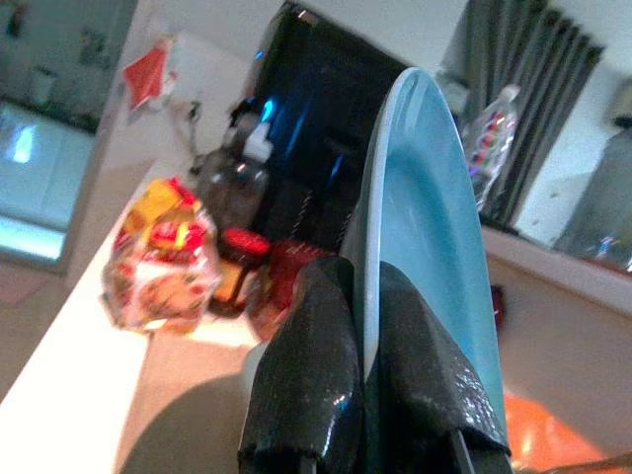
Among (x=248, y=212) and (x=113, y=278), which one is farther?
(x=248, y=212)

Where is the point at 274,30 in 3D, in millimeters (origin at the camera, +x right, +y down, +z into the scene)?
(-70, -328, 632)

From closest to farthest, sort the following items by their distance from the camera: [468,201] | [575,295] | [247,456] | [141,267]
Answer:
[247,456] → [468,201] → [141,267] → [575,295]

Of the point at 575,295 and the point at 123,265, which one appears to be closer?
the point at 123,265

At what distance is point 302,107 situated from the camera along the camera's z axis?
2.103 ft

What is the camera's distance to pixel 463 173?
0.212 m

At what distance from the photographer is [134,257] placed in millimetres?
396

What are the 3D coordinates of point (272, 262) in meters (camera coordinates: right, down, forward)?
(-0.058, 0.032, 0.508)

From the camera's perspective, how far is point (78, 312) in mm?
393

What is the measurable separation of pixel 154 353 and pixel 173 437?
111mm

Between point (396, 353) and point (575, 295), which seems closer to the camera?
point (396, 353)

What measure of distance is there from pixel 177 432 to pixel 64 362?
0.362 feet

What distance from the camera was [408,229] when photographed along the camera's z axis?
200 mm

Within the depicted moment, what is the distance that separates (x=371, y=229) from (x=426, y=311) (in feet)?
0.060

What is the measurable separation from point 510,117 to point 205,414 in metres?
0.736

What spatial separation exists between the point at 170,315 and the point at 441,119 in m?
0.341

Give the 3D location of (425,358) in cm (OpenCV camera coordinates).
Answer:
(1.6, 1.9, 6.1)

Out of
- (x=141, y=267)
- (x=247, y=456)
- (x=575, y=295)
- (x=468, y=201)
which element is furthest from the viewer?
(x=575, y=295)

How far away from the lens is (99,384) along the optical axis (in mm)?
308

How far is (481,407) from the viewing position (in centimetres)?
5.9

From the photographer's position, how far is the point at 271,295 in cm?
49.4

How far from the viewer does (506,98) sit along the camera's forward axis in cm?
77.6

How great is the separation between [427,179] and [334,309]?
0.496 feet
